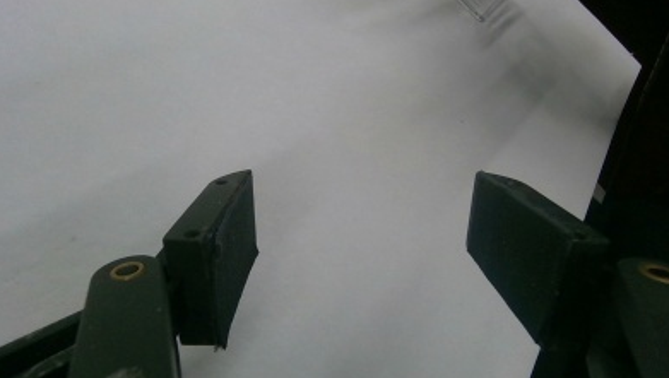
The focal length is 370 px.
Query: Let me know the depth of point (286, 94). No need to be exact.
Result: Somewhere near 20 cm.
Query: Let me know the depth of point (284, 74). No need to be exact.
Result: Somewhere near 20 cm.
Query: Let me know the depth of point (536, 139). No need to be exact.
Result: Somewhere near 29 cm.
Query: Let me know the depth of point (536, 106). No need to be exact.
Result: Somewhere near 32 cm.
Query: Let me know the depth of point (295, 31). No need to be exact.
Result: Somewhere near 22 cm.
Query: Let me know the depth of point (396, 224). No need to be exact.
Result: Somewhere near 19 cm.
